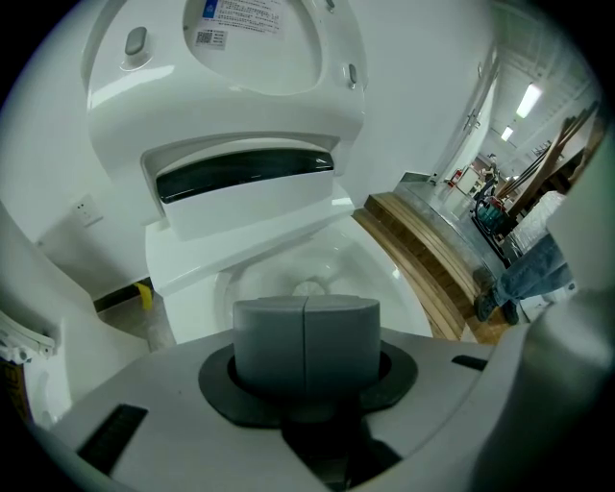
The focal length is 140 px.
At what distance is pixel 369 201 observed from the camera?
3.099ft

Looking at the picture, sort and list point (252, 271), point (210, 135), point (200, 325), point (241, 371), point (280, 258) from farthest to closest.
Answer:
point (280, 258) → point (252, 271) → point (200, 325) → point (210, 135) → point (241, 371)

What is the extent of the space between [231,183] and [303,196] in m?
0.125

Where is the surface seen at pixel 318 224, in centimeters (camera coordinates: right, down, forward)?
(2.4, -4.7, 28.4)

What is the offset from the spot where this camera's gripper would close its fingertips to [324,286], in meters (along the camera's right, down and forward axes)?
(0.040, 0.049, 0.265)

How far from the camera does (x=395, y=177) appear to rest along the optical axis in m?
0.916

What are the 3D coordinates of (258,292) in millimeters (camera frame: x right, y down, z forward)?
(-110, 104, 321)

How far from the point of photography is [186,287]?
0.168 m

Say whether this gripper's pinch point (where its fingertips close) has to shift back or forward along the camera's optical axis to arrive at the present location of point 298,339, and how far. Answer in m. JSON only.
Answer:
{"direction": "back", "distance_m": 0.056}

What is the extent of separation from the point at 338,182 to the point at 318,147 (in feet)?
1.509

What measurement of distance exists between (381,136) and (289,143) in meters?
0.649

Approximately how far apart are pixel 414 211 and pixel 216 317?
1.261 m

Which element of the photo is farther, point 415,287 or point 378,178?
point 378,178

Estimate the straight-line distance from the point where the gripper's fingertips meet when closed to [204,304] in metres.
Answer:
0.157

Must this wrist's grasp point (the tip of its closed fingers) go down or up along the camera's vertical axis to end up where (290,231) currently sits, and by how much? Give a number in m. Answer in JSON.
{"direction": "up", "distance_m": 0.082}

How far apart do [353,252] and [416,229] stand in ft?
2.578

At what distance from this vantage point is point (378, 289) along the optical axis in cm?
27.5

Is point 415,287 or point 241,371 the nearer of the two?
point 241,371

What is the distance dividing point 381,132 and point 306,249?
0.680 m

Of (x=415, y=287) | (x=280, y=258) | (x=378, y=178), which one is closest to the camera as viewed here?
(x=280, y=258)

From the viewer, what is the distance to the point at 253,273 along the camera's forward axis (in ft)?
1.050

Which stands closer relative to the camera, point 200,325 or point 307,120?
point 200,325

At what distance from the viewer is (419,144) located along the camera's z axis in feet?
2.478

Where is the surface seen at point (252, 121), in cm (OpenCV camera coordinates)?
(-6.5, -15.2, 13.5)

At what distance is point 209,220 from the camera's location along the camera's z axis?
0.562ft

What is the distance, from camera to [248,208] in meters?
0.196

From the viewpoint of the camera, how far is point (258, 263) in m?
0.330
